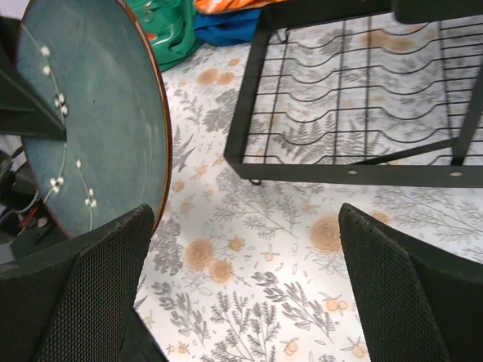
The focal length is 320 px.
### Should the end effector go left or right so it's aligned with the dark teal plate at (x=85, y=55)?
Left

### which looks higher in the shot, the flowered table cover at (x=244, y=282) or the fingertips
The fingertips

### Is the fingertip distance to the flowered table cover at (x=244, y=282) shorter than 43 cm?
Yes

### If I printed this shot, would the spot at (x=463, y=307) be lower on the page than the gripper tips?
Yes

